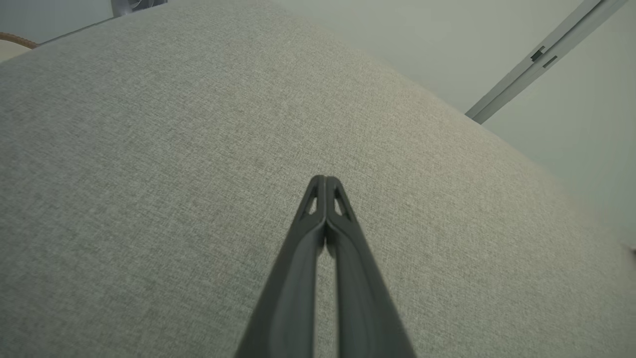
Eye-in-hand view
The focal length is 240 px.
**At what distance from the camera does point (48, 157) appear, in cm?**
Approximately 12.7 centimetres.

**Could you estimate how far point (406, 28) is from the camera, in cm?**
Approximately 57.9 centimetres.

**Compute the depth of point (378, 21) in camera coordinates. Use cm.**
Approximately 58.3 centimetres.

